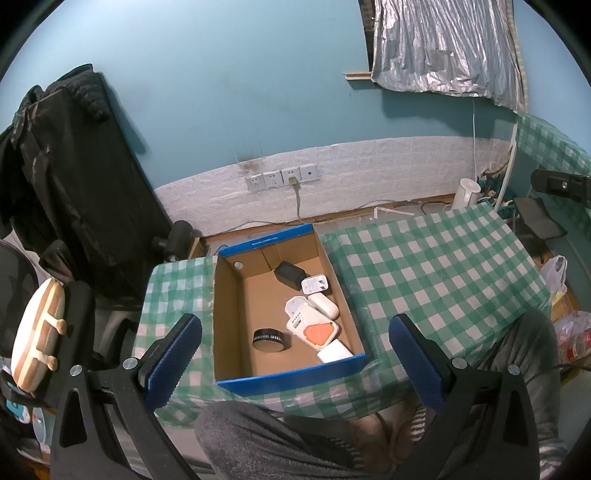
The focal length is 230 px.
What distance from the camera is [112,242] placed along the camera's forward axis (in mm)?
699

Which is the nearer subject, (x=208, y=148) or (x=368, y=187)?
(x=208, y=148)

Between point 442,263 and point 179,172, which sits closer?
point 442,263

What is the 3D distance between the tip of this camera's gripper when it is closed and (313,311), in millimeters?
298

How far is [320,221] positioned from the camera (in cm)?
121.8

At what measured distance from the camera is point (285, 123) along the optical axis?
0.836m

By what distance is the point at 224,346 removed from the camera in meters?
0.360

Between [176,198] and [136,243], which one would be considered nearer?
[136,243]

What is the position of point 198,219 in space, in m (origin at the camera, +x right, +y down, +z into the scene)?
(-0.519, -0.153, 1.164)

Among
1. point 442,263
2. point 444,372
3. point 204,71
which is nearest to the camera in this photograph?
point 444,372

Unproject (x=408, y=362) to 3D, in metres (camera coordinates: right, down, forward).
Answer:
(0.052, 0.051, 0.083)

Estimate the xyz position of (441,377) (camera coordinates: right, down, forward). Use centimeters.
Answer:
(5.3, 4.6, 5.8)

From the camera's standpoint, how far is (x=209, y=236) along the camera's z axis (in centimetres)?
125.2

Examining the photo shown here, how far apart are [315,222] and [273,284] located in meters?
0.739

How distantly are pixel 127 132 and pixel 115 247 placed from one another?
21.35 inches

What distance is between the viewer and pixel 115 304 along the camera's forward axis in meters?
0.956

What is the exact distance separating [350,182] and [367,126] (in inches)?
11.73

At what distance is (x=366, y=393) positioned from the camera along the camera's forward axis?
31.9cm

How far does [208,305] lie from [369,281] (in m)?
0.392

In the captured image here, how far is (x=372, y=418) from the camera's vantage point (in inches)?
19.30

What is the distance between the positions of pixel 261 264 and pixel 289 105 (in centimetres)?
65.0

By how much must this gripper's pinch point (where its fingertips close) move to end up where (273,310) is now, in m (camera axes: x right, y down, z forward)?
(-0.042, 0.104, 0.358)

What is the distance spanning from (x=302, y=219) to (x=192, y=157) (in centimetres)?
64.6

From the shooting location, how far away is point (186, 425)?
1.428ft

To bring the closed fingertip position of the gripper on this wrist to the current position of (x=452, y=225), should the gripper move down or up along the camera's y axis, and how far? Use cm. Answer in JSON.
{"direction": "up", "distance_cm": 9.8}

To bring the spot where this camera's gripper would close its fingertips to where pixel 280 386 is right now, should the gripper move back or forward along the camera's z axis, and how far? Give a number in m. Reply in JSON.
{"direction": "forward", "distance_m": 0.188}

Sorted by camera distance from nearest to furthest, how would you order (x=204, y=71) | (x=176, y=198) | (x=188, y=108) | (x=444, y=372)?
(x=444, y=372) → (x=204, y=71) → (x=188, y=108) → (x=176, y=198)
